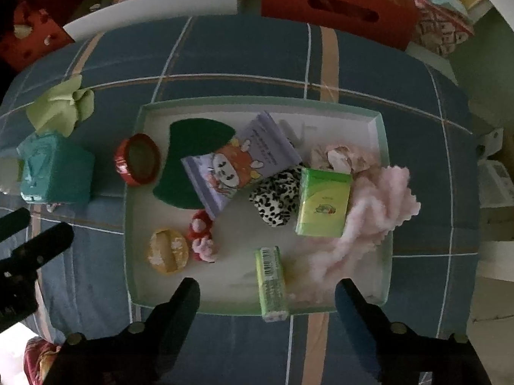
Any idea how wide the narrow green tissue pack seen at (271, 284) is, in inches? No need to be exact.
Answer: 1 inch
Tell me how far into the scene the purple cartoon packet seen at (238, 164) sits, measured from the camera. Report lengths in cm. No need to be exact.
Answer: 20 centimeters
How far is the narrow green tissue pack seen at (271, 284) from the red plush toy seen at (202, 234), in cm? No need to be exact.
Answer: 8 centimeters
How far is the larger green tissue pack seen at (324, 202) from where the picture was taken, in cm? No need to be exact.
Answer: 21 centimeters
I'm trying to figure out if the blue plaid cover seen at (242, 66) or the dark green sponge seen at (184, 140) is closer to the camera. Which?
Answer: the dark green sponge
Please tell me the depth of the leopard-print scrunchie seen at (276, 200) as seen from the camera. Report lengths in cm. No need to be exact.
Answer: 22 centimeters
